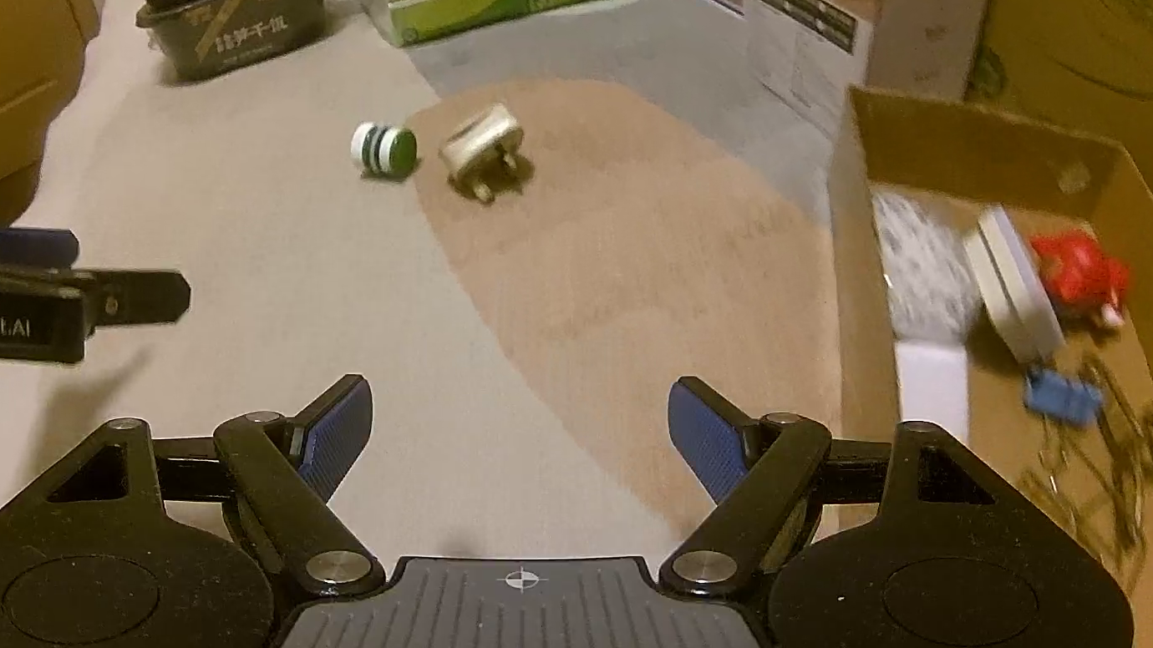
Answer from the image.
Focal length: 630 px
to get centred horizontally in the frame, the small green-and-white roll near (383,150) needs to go right.
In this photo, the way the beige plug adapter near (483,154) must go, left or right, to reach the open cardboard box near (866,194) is right.
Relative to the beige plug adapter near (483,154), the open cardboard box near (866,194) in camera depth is closer.
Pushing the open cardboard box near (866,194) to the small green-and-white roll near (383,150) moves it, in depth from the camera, farther
